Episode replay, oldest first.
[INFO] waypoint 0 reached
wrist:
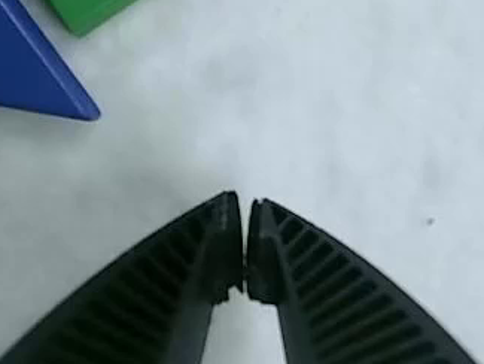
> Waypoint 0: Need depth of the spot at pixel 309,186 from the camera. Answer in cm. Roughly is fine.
16
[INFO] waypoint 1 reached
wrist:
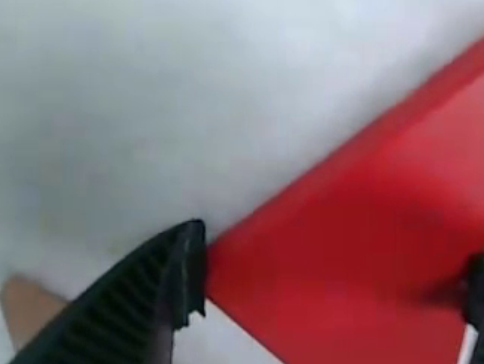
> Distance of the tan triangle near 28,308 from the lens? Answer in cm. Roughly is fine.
13
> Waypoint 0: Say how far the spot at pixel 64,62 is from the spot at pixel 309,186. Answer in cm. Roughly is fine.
6
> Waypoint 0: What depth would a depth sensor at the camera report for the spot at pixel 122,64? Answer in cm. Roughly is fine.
15
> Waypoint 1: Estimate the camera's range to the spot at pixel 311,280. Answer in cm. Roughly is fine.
12
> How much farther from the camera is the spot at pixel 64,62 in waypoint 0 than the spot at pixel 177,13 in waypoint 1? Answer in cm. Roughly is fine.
6
